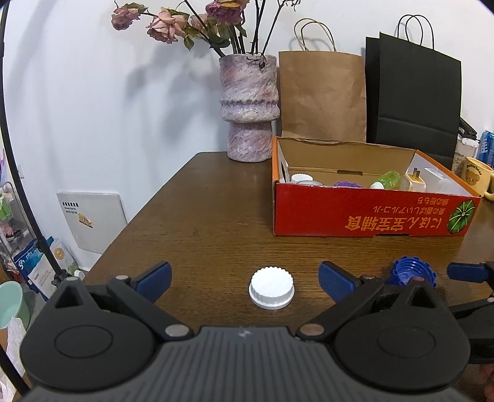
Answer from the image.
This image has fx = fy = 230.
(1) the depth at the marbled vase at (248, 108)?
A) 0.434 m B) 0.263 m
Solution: A)
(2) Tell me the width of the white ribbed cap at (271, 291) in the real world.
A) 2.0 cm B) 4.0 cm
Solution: B)
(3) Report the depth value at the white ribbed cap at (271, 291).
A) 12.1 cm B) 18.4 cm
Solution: B)
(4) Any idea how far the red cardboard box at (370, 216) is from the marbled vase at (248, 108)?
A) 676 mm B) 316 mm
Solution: B)
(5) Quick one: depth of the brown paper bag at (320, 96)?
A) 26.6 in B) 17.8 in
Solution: B)
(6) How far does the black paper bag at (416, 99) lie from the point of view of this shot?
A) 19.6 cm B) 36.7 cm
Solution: B)
